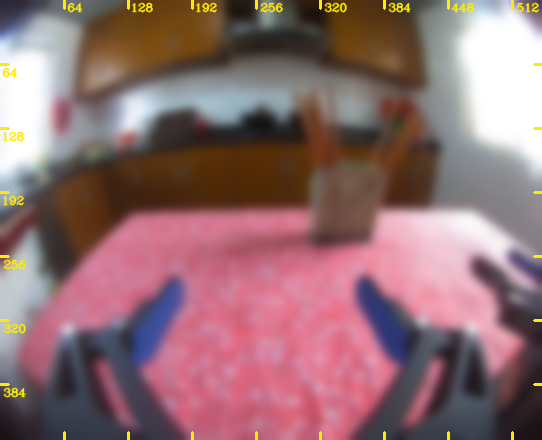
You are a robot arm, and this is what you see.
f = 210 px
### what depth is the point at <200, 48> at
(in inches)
44.6

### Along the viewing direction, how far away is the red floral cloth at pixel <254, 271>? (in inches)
12.0

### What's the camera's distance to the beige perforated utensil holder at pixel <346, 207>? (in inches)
13.4

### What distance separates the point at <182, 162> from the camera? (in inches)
52.7

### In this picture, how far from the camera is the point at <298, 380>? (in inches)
6.0

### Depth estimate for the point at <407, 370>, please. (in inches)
1.6

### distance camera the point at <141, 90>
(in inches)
58.8

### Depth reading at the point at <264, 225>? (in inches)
17.2

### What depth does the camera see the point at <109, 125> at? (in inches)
62.0

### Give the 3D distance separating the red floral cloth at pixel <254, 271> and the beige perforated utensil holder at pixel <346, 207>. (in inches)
7.3

